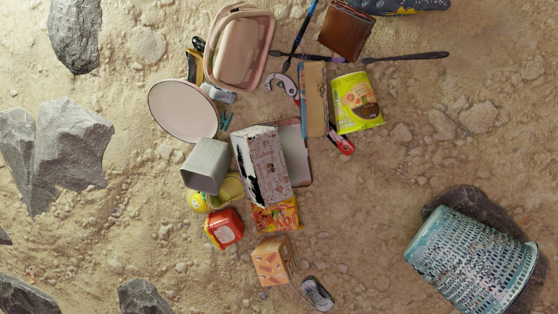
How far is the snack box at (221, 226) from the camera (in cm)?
105.8
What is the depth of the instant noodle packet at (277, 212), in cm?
103.0
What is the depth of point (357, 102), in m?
0.822
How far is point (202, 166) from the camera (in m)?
0.952
